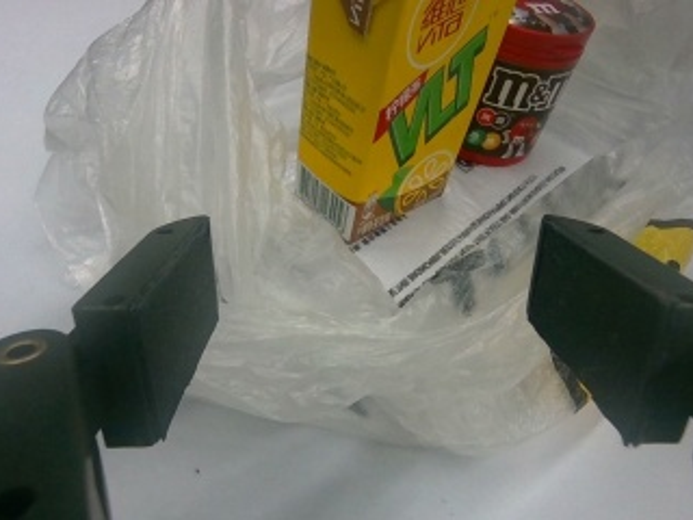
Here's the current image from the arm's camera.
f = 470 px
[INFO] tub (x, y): [529, 87]
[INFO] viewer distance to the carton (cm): 16.2
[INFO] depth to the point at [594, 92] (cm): 28.9
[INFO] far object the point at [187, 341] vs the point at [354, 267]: point at [354, 267]
